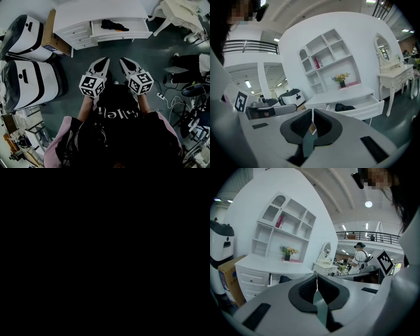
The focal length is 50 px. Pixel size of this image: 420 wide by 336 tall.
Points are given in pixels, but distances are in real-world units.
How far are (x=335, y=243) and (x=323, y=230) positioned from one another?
43.35 inches

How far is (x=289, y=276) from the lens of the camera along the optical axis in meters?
0.618

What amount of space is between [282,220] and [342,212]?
636.2cm

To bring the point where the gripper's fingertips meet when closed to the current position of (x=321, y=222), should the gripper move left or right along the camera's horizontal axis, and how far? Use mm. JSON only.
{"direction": "right", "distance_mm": 193}

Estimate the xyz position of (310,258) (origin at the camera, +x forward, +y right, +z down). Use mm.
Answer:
(1475, -149, 221)

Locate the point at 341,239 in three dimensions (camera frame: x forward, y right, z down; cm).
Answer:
(425.3, 234.8, -106.4)

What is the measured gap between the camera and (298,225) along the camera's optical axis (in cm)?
88.3

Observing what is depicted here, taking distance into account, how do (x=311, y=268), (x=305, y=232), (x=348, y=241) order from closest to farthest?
(x=305, y=232) → (x=311, y=268) → (x=348, y=241)

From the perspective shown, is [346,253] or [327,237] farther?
[346,253]

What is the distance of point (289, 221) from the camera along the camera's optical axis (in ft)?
2.945

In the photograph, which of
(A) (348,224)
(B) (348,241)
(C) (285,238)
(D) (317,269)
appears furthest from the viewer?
(A) (348,224)

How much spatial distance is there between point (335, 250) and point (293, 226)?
2.321m

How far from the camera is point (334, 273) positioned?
6.015 feet

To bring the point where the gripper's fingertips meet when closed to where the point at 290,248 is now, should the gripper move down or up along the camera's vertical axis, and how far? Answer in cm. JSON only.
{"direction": "up", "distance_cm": 10.3}

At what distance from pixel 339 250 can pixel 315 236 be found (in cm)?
547.0

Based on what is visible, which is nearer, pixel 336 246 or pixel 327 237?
pixel 327 237

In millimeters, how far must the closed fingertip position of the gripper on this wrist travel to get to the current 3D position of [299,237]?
914

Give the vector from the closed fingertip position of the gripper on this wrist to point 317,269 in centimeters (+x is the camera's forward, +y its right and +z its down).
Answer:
(128.2, 4.9, 48.8)

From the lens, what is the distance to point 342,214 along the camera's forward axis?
439.3 centimetres

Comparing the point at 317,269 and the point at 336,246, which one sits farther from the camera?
the point at 336,246

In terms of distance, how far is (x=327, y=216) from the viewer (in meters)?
1.701

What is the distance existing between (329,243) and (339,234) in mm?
4012

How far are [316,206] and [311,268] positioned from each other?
2.073 metres

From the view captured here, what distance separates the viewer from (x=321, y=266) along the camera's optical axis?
1323mm

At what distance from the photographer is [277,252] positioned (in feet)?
2.756

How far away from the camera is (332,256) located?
239.2 centimetres

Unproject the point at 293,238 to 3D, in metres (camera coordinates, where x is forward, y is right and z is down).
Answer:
(1.036, -0.500, -0.271)
